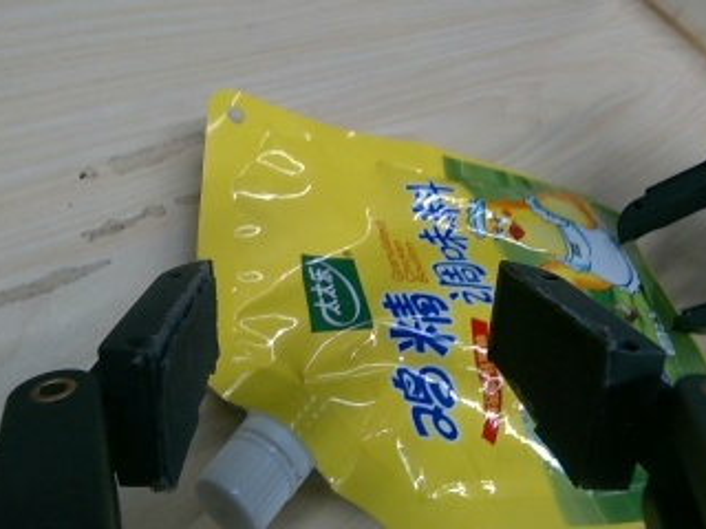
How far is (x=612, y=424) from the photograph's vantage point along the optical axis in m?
0.074

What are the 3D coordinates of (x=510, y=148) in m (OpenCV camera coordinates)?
(0.081, -0.060, 0.255)

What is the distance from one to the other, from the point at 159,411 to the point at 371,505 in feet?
0.275

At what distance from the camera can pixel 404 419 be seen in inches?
5.51

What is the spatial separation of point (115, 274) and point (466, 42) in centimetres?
24.3

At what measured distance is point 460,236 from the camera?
0.597 ft

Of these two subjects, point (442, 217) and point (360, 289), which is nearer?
point (360, 289)

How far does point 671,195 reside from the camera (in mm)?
200

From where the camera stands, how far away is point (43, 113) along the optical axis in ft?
0.547

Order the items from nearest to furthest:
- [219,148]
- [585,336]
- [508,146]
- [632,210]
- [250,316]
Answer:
[585,336] < [250,316] < [219,148] < [632,210] < [508,146]

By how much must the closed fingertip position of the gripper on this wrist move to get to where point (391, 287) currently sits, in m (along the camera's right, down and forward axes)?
(0.012, 0.001, 0.046)

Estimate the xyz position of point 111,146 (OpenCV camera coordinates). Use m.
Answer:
(-0.090, -0.044, 0.171)

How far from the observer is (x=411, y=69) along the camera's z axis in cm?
25.8

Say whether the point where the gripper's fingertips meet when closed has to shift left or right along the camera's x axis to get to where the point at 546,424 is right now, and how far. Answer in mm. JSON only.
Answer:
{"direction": "right", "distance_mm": 32}

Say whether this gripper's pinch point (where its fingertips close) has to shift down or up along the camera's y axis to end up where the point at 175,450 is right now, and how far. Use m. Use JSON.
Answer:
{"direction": "down", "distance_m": 0.023}

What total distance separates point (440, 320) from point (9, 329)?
131 millimetres

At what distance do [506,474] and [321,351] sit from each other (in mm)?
65

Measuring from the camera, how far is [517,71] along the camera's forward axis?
0.294 m

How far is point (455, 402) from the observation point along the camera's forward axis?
14.7cm

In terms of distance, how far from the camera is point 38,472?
49 millimetres

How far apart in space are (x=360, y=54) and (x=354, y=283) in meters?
0.148

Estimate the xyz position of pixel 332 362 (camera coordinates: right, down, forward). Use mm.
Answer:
(-6, 29, 140)

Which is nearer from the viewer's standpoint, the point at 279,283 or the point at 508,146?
the point at 279,283

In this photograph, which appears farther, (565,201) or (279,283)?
(565,201)

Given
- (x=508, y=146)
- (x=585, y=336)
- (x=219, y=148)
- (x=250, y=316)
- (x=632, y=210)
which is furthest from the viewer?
(x=508, y=146)

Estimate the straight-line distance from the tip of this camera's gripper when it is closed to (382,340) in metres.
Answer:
0.040
